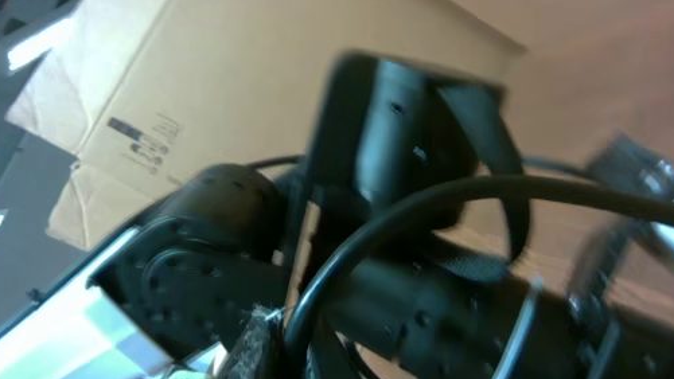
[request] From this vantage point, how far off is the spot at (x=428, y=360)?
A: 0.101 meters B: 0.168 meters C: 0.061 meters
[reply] B
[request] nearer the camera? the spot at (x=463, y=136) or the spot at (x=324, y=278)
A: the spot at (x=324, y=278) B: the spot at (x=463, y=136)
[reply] A
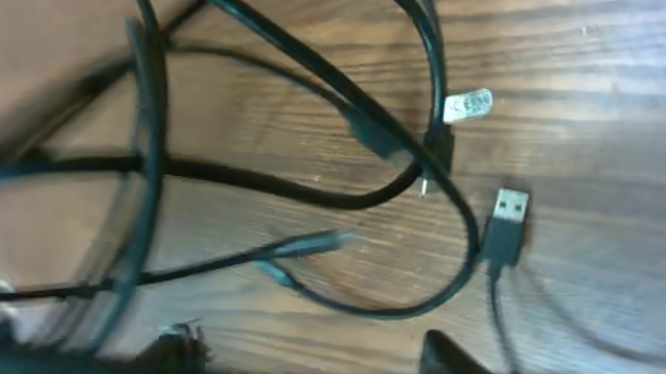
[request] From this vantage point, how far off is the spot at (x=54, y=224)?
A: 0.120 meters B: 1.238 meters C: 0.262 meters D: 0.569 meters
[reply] D
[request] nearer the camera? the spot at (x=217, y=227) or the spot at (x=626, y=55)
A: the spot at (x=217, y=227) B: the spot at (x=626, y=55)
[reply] B
